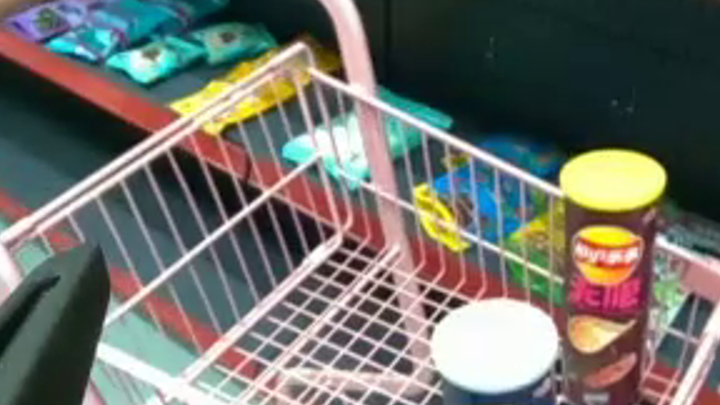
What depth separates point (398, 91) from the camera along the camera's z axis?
124.7 centimetres

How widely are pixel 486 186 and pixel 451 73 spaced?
0.230 m

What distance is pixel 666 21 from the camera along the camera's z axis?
0.947 m

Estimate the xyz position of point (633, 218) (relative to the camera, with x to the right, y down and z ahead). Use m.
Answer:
(0.181, 0.012, 0.541)

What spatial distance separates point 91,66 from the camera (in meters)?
1.300

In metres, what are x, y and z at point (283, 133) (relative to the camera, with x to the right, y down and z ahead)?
(-0.104, -0.091, 1.151)

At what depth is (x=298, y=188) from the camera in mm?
1064

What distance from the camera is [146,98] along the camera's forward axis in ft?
4.020

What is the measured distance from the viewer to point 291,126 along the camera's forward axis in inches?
45.63

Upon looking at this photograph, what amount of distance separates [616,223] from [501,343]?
6.00 inches

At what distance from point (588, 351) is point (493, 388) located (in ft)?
0.711

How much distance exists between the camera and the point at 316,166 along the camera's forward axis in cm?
107.4

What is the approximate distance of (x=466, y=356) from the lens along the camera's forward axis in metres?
0.438

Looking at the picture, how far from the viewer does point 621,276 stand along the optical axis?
1.858ft

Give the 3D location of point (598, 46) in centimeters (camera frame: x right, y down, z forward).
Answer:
(28.9, -18.5, 101.4)
